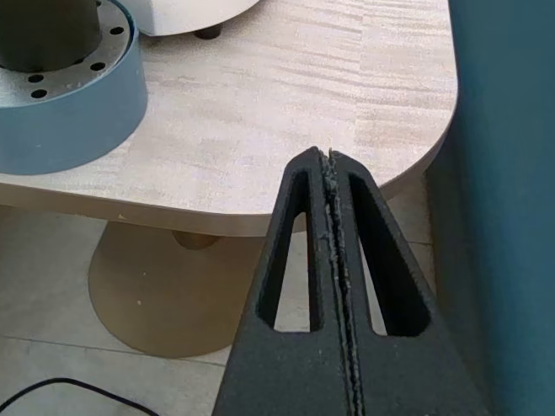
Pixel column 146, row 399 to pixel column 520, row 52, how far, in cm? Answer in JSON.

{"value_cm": 88.0}

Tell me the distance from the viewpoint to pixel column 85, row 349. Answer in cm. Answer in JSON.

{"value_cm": 103.8}

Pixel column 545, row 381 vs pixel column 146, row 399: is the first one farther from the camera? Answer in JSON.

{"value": false}

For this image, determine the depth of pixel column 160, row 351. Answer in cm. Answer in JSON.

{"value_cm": 102.3}

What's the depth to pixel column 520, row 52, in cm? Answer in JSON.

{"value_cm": 89.4}

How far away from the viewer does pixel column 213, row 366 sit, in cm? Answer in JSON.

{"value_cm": 102.2}

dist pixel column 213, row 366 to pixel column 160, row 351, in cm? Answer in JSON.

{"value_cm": 10.3}

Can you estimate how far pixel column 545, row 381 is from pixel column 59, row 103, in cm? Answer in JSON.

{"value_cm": 53.3}

